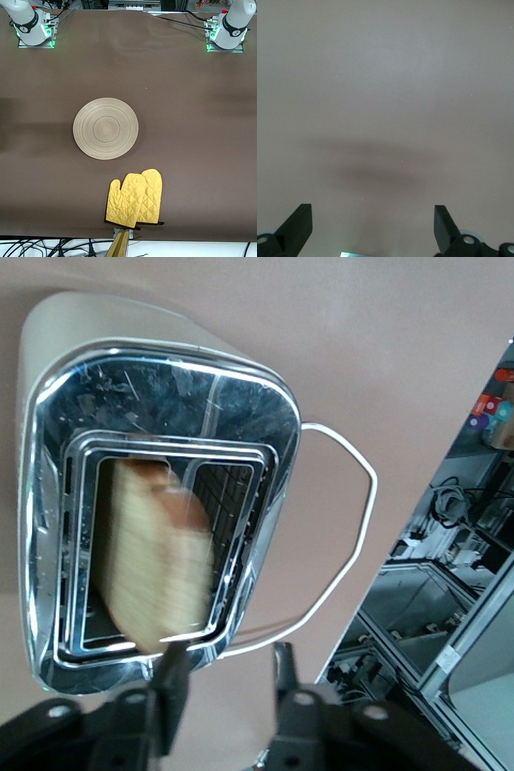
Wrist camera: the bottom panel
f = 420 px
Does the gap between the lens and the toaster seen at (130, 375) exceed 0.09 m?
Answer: yes
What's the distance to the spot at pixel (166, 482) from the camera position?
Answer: 0.217 m
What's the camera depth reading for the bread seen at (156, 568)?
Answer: 0.215 m
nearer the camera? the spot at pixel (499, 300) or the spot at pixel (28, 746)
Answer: the spot at pixel (28, 746)
